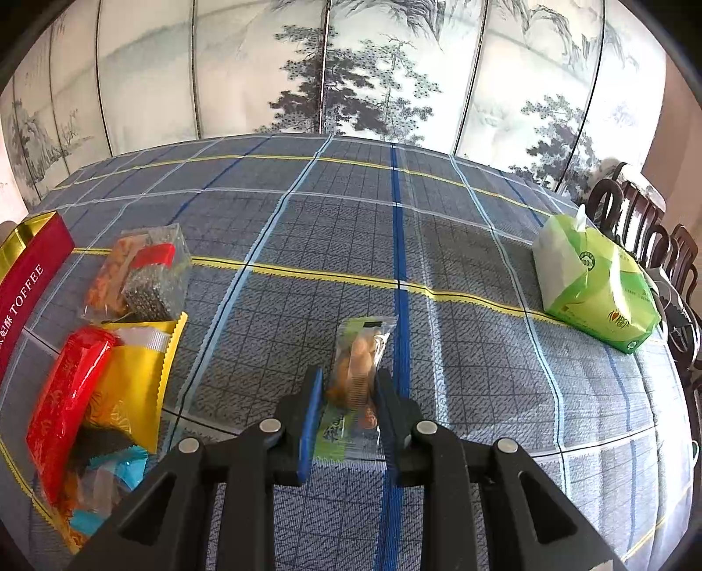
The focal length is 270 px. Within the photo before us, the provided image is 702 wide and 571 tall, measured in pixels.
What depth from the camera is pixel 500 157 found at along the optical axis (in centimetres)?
79.1

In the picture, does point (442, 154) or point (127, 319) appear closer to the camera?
point (127, 319)

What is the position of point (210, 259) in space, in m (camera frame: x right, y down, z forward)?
(-0.099, -0.033, 0.179)

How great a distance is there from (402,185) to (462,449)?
283 mm

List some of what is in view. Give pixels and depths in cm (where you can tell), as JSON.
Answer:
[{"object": "red band", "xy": [155, 254]}, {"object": "red packet", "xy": [66, 391]}, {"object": "green tissue pack", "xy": [592, 286]}, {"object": "painted folding screen", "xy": [351, 66]}, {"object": "yellow packet", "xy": [132, 378], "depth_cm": 9.4}]

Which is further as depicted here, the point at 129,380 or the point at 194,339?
the point at 194,339

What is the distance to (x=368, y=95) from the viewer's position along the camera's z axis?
0.67m

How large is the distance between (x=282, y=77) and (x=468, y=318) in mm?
912

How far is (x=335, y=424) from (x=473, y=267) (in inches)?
6.28

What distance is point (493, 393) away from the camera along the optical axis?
0.13 m

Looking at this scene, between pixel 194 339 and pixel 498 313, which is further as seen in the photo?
pixel 498 313

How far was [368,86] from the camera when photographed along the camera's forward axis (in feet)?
2.12

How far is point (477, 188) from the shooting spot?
31.5 centimetres

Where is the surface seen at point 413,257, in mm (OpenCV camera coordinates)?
(51, -35, 197)

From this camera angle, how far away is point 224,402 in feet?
0.38

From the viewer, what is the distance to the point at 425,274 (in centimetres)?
18.5

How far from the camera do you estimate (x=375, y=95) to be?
0.67m

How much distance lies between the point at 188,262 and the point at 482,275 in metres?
0.22
